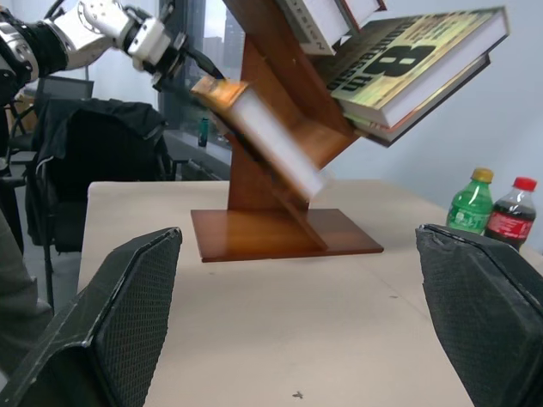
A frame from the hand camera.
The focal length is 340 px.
more distant: pixel column 36, row 141 or pixel column 399, row 88 - Pixel column 36, row 141
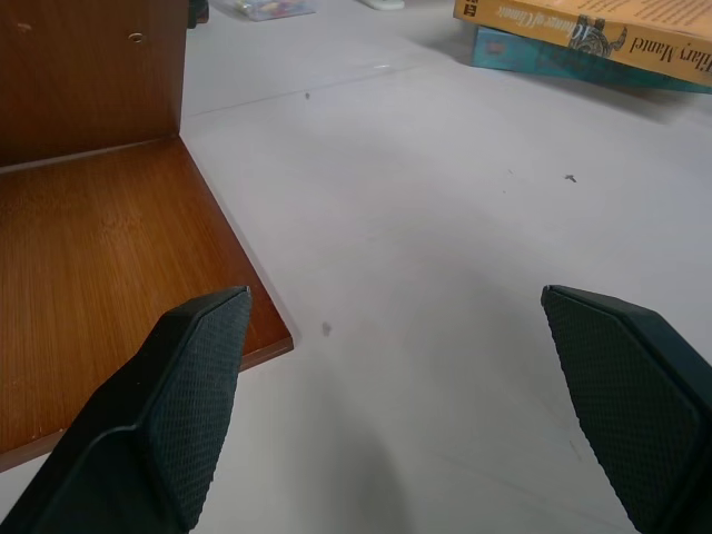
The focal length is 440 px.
more distant: pixel column 82, row 347 or pixel column 282, row 481 - Pixel column 82, row 347
